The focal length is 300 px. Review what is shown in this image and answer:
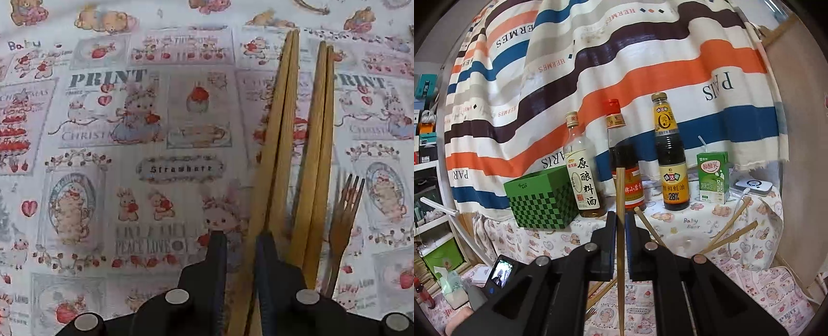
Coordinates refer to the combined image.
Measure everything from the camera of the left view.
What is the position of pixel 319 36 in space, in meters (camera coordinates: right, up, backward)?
(0.089, 0.106, -0.208)

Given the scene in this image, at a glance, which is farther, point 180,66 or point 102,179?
point 180,66

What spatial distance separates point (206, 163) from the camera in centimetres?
15.5

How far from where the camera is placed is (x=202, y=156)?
0.515 ft

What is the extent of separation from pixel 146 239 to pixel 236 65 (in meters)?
0.125

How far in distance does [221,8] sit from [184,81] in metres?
0.068

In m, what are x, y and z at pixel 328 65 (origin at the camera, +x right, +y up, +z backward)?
(0.087, 0.075, -0.192)

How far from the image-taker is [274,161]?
0.154 metres

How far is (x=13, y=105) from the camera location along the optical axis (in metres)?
0.171

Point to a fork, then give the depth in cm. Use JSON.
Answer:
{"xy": [342, 227], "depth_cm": 13.7}

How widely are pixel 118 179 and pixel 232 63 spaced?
0.107 m

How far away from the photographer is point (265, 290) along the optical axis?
83 mm

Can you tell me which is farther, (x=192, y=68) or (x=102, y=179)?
(x=192, y=68)

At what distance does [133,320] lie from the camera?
0.067 m

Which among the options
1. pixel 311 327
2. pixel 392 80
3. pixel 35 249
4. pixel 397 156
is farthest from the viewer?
pixel 392 80

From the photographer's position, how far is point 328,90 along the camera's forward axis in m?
0.180

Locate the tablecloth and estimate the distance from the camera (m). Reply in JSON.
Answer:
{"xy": [94, 131], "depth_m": 0.162}

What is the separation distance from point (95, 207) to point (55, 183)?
0.095 feet

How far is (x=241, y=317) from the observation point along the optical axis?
0.377 ft
